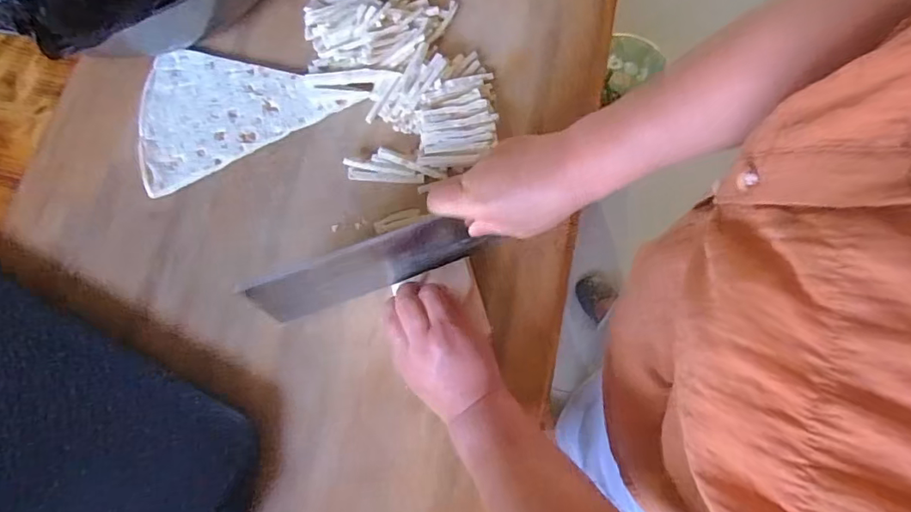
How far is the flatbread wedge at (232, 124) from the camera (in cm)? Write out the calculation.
Endpoints: (150, 198), (367, 92)
Actual span ≈ 26.1 cm
Apparent span = √((367 − 150)² + (198 − 92)²) = 242 px
Focal length ≈ 530 px
Depth = focal length × actual span / apparent span = 530 × 26.1 / 242 = 57.2 cm
